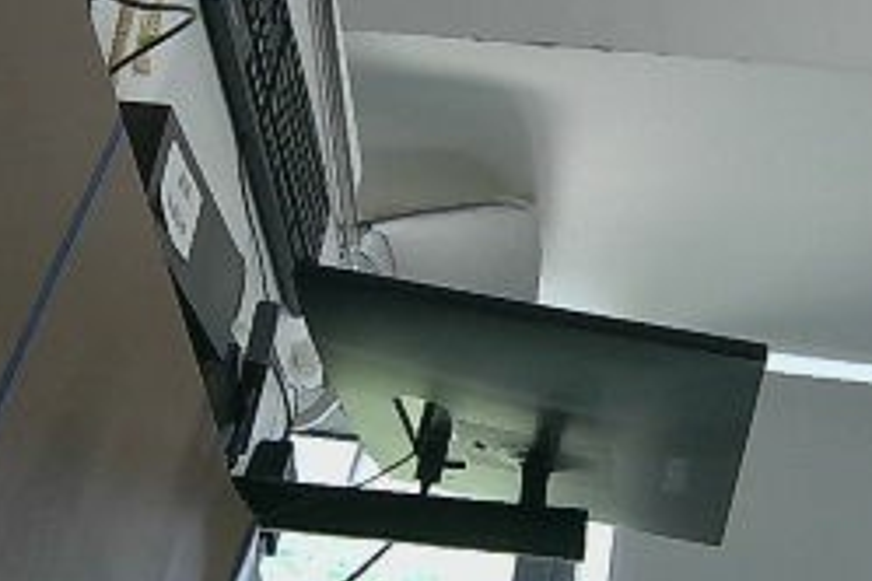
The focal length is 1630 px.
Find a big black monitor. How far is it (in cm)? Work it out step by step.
Location: (555, 414)
Edges: (335, 391), (742, 464)
Size in pixels = √((742 - 335)² + (464 - 391)²) = 413 px
Real size ≈ 31.3 cm
Depth = focal length × real size / size in pixels = 1630 × 31.3 / 413 = 123.5 cm
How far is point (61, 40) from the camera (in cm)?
75.3
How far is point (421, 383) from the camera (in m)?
1.20
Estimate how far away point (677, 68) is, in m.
2.43
